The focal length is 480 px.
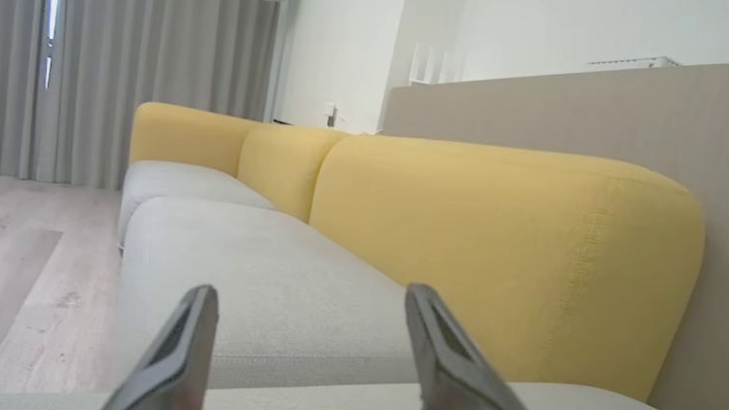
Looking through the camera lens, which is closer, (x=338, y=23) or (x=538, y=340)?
(x=538, y=340)

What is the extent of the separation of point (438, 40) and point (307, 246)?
1.281 meters

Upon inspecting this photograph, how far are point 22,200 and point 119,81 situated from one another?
1.161 m

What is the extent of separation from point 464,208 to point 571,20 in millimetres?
943

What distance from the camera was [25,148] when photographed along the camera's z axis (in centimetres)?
296.7

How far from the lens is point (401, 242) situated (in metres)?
1.156

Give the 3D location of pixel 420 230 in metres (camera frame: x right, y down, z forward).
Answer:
(0.125, 0.060, 1.095)

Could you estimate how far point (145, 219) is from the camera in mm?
1201

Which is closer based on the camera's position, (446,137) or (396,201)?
(396,201)

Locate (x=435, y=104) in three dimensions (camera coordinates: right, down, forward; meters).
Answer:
(0.237, -0.338, 1.711)

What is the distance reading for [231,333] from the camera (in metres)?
0.591

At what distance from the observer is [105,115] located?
317.2 centimetres

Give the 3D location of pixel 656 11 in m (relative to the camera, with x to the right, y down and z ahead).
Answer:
(0.752, -0.499, 1.367)

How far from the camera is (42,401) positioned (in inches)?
13.12

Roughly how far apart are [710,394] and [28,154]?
362.3cm

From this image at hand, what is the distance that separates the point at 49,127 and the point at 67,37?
23.59 inches

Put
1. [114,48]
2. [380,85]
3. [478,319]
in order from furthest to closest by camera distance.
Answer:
[114,48]
[380,85]
[478,319]

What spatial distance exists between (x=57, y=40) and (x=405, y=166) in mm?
2889

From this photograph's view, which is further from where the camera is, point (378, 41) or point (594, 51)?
point (378, 41)

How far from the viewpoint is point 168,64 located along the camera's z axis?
330.9 cm

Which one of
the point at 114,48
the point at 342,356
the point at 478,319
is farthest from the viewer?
the point at 114,48

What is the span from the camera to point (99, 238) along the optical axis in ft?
6.578

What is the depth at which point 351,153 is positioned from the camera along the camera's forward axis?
1530 millimetres
